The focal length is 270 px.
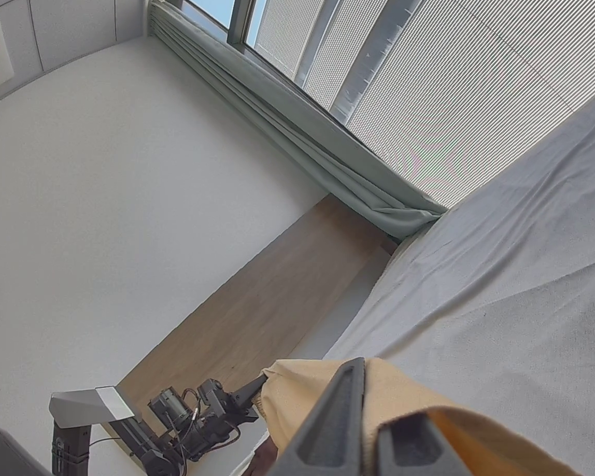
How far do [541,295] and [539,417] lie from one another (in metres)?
0.180

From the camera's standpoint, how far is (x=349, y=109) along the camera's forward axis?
1.215 meters

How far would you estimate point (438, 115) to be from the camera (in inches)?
36.50

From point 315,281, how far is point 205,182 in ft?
2.392

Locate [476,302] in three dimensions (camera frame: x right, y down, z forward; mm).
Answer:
(314, 122, 407)

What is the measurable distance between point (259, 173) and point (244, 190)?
137 mm

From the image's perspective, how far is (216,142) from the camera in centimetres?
146.1

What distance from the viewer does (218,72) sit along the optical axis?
145.3 centimetres

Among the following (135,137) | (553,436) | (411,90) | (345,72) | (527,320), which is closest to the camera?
(553,436)

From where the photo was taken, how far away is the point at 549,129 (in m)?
0.645

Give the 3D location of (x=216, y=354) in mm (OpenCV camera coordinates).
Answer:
(-314, 433, 988)

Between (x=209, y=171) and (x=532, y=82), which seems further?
(x=209, y=171)

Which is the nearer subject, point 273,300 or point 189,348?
point 189,348

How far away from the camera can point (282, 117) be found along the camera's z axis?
1.341 m

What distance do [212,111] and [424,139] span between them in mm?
1242

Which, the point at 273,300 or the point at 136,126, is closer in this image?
the point at 273,300

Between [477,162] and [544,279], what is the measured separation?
0.831 meters

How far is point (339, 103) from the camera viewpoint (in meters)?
1.237

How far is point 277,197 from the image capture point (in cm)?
139.3

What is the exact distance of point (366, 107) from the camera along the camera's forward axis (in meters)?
1.146

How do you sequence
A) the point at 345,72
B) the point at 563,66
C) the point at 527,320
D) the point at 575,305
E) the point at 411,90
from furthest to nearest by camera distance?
the point at 345,72 > the point at 411,90 > the point at 563,66 > the point at 527,320 > the point at 575,305

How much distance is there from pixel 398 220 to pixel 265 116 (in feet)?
2.926

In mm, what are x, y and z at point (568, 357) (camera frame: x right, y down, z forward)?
(264, 130, 172)
